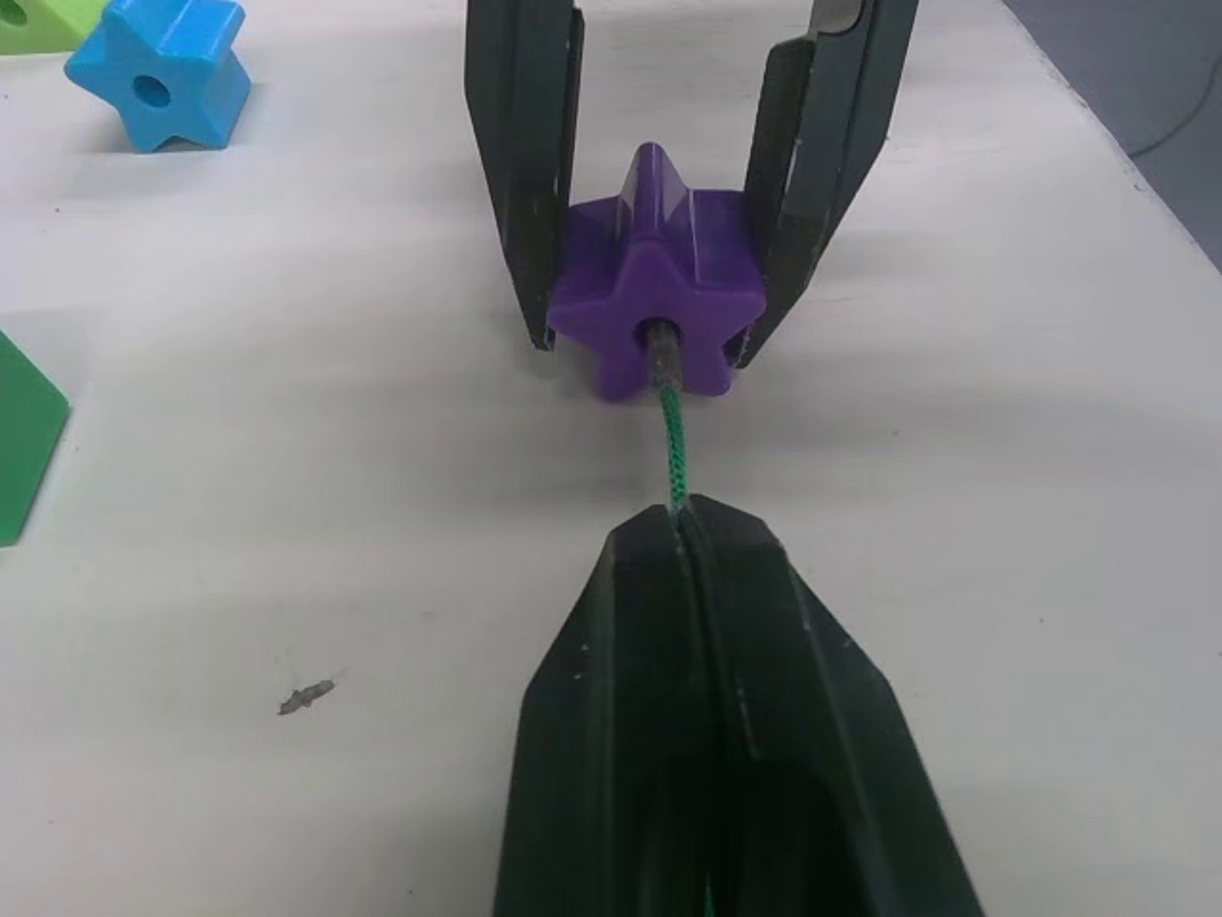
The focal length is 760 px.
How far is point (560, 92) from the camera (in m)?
0.106
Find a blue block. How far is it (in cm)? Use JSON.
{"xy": [159, 58], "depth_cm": 16.4}
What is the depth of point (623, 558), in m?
0.077
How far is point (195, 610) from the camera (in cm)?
10.9
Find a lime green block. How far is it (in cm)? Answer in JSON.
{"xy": [31, 402], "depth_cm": 12.4}
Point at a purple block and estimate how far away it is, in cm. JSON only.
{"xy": [655, 253], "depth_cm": 10.6}
